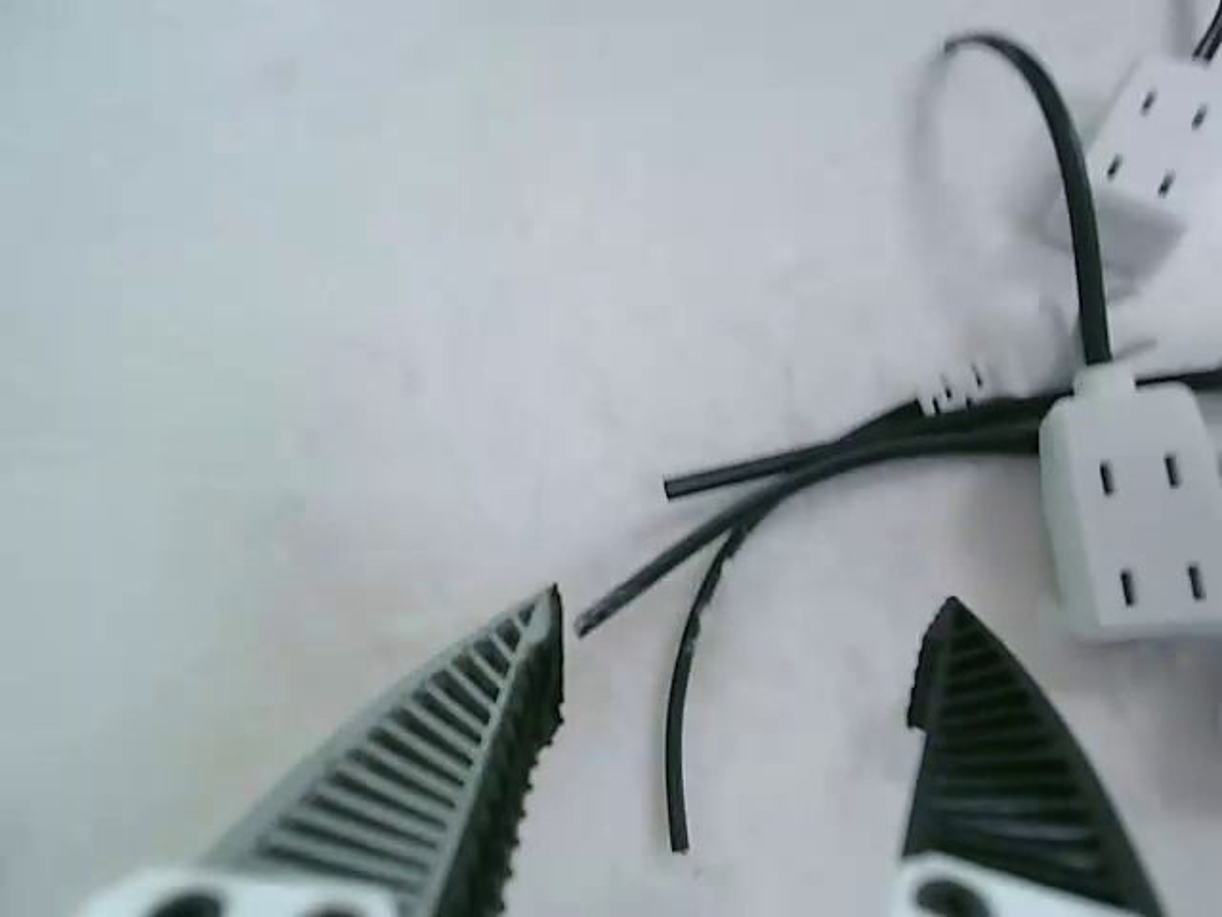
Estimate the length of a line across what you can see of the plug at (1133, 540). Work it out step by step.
Real size ≈ 5.2 cm
Edge pixels: (1124, 370), (1139, 635)
Size in the image = √((1139 − 1124)² + (635 − 370)²) = 265 px
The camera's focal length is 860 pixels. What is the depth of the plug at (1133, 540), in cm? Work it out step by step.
Depth = focal length × real size / size in the image = 860 × 5.2 / 265 = 16.9 cm
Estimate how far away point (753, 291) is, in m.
0.215
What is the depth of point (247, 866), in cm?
8.1
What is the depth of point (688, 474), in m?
0.203
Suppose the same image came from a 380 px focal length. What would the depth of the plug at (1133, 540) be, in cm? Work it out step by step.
Depth = focal length × real size / size in the image = 380 × 5.2 / 265 = 7.5 cm
